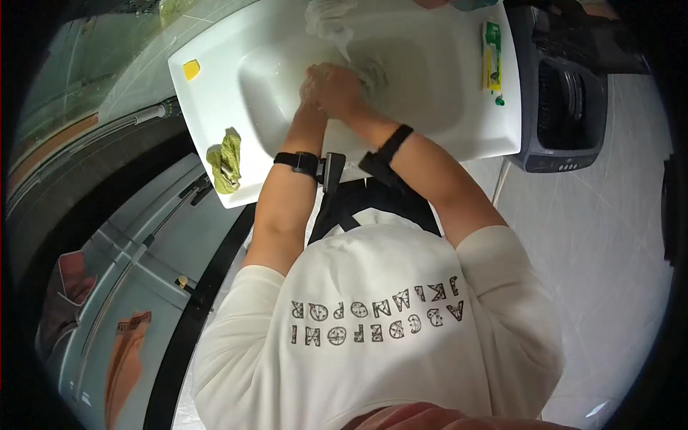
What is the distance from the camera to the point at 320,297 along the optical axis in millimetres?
230

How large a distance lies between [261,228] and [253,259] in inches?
2.03

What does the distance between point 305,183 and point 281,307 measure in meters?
0.20

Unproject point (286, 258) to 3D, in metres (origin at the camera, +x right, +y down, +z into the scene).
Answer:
(-0.078, 0.066, 0.296)

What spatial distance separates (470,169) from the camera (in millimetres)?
1358

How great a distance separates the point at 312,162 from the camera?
1.188 ft

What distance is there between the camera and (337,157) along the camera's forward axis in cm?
36.9

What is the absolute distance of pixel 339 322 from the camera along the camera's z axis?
206 millimetres

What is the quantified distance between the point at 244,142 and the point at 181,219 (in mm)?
791

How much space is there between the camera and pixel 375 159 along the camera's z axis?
1.278ft

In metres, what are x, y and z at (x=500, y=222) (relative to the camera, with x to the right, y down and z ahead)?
(0.210, 0.015, 0.241)

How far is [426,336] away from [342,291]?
104 mm

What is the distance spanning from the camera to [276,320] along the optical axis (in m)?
0.19

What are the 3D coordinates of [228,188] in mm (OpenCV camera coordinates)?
(-282, -55, 490)

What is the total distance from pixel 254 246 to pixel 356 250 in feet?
0.49

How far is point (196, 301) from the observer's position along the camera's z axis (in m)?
0.60

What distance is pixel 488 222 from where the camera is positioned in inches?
9.57
